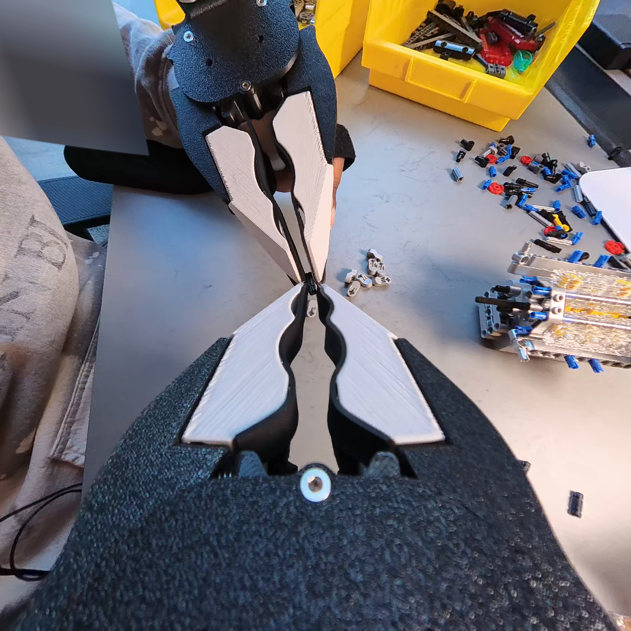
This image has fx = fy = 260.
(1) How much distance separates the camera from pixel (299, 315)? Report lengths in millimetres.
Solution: about 115 millimetres
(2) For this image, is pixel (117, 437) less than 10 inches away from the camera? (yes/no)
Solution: yes
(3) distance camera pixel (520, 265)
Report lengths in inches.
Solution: about 7.8 inches
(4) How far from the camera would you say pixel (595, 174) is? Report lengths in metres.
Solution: about 0.306 metres
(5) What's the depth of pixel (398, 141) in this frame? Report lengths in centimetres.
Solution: about 32.4 centimetres
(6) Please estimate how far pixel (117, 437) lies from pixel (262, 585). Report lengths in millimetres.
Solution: about 203 millimetres
